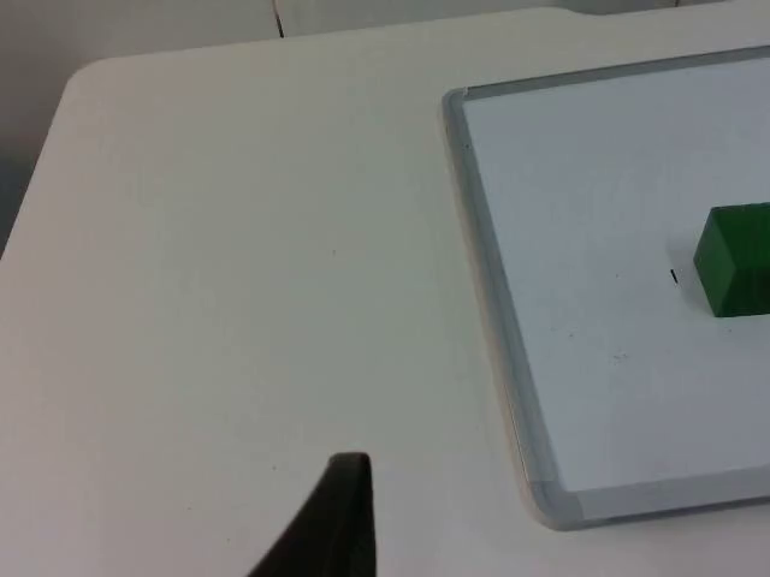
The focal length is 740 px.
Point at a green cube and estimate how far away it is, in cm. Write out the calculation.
Position in the image: (734, 247)
Edges: (732, 206), (732, 316)
Size in pixels = 316 - 206 = 110 px
Actual size: about 6.7 cm
Distance from the camera = focal length * actual size / size in pixels = 740 * 6.7 / 110 = 45.1 cm
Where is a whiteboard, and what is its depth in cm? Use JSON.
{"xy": [594, 171], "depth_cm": 56.0}
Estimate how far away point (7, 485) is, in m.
0.432
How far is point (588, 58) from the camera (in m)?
0.660
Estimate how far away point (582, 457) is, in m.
0.414
